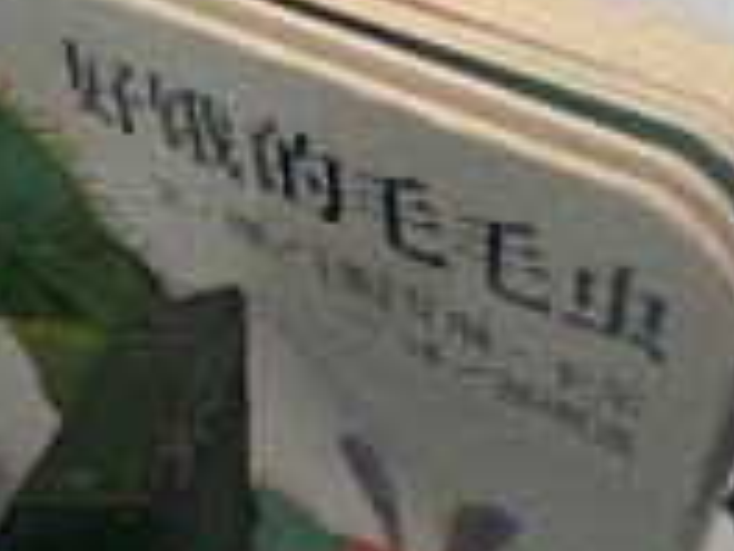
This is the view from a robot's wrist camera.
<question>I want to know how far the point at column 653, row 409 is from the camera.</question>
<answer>About 3.1 in.</answer>
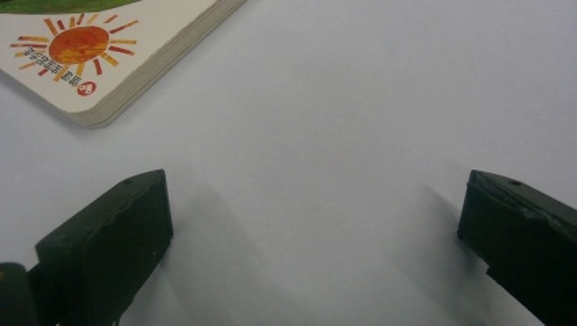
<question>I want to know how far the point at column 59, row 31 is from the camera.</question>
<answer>About 4.8 in.</answer>
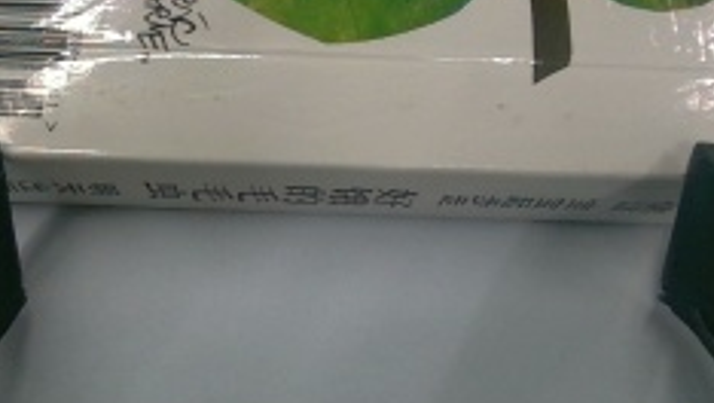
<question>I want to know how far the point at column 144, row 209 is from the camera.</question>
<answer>About 3.9 in.</answer>
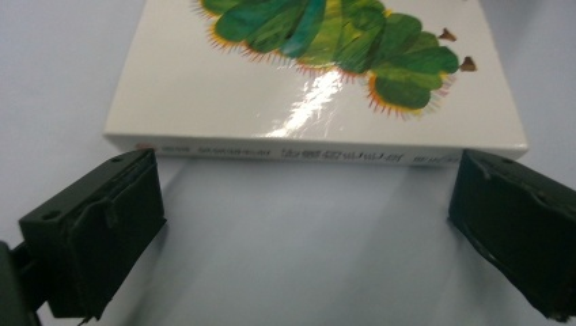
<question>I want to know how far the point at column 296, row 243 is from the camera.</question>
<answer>About 3.8 in.</answer>
